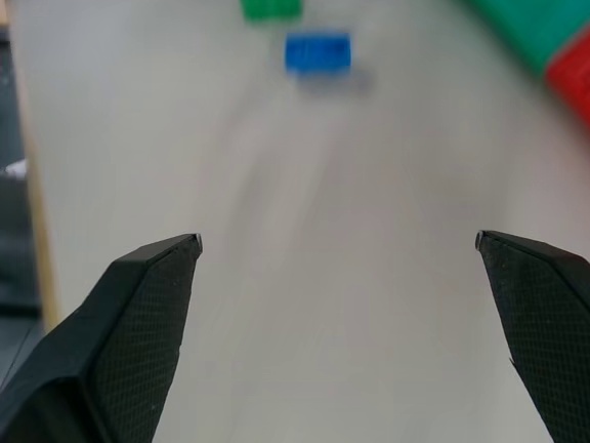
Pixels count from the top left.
**how long the small blue block is? Give it in centimetres.**
3.1 centimeters.

